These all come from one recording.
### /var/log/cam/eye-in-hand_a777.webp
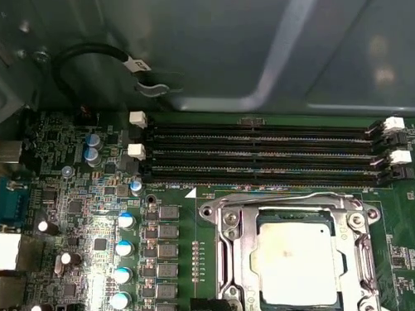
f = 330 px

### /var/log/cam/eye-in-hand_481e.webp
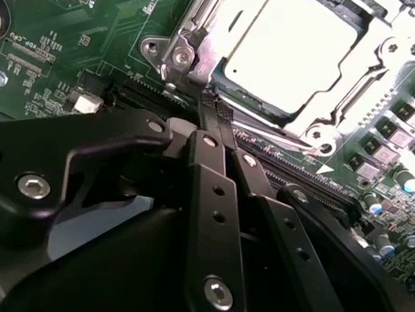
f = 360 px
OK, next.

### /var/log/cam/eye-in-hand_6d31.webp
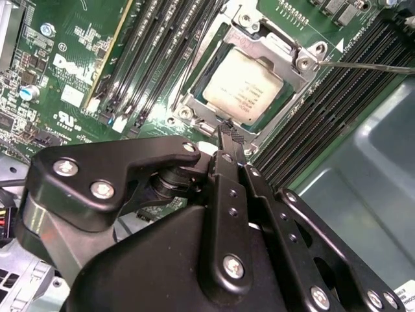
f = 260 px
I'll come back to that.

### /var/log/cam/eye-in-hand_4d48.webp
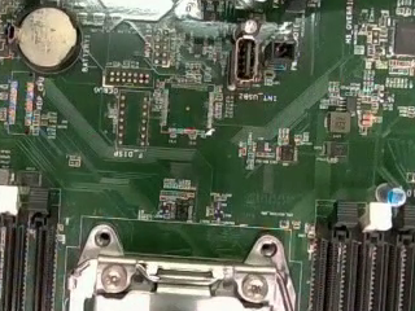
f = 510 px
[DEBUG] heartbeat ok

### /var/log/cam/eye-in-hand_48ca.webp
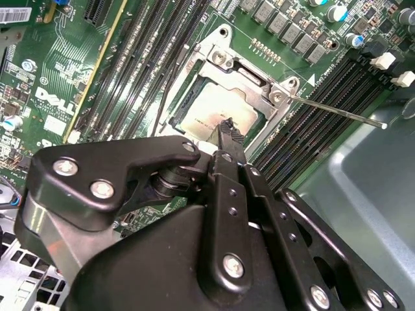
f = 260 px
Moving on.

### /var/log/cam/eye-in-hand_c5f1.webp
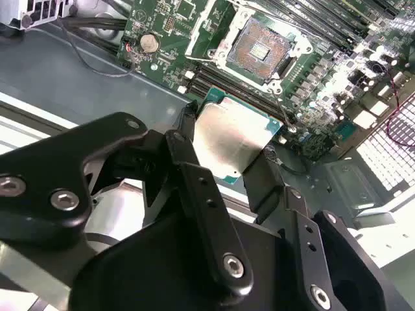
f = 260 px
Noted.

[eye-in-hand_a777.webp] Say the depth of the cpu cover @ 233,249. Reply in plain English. 17.3 centimetres.
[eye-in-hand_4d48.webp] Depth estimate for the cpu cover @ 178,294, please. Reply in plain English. 16.8 centimetres from the camera.
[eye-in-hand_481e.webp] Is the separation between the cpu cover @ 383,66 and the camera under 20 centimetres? yes
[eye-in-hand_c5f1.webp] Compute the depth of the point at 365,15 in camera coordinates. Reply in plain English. About 26.5 centimetres from the camera.
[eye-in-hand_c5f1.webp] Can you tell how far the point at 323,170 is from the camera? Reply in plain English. Looks like 31.6 centimetres.
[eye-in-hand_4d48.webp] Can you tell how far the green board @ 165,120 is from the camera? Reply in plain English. It's 17.5 centimetres away.
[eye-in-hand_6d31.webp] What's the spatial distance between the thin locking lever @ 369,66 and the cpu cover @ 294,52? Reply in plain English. Close to 4.8 centimetres.
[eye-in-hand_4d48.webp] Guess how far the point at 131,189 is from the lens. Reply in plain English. That's 17.3 centimetres.
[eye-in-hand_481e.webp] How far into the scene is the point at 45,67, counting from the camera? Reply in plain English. Around 15.0 centimetres.
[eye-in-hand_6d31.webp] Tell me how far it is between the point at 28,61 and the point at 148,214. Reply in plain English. My estimate is 14.6 centimetres.
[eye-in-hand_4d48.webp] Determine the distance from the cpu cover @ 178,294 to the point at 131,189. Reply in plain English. Estimated: 3.8 centimetres.
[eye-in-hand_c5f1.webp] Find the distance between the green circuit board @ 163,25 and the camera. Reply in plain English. Roughly 27.9 centimetres.
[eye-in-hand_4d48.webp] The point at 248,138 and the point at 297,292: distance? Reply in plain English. roughly 5.5 centimetres
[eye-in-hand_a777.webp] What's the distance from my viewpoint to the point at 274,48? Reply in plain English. 16.1 centimetres, roughly.
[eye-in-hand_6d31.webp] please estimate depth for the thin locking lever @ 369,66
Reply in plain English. Depth: 12.5 centimetres.
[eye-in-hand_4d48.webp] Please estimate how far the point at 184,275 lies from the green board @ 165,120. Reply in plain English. About 5.2 centimetres.
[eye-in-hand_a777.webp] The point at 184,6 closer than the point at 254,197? yes
